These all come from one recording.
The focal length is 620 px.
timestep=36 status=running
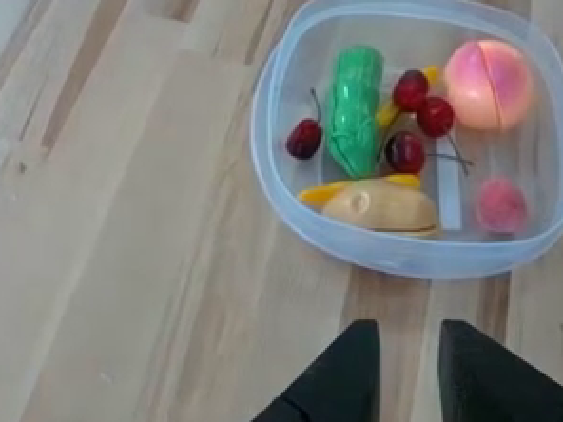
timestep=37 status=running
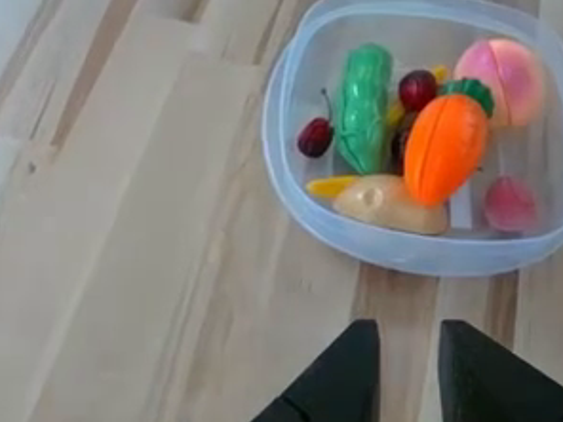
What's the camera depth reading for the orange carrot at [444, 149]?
299 mm.
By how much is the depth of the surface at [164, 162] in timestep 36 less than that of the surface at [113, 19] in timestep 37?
54 mm.
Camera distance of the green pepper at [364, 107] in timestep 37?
336 mm.
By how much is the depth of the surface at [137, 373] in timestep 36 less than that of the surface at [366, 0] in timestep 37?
63 mm.
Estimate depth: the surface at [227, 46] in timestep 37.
402 mm.
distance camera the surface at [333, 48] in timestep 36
359 mm.
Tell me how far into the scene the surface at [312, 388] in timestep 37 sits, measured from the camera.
76 mm.
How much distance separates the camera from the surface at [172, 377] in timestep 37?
299 mm.
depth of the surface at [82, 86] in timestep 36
383 mm.
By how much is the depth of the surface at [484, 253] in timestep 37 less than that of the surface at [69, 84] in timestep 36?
105 mm.
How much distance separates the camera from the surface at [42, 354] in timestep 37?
306 mm.
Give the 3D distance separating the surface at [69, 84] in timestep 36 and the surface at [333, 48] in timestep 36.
156 mm.
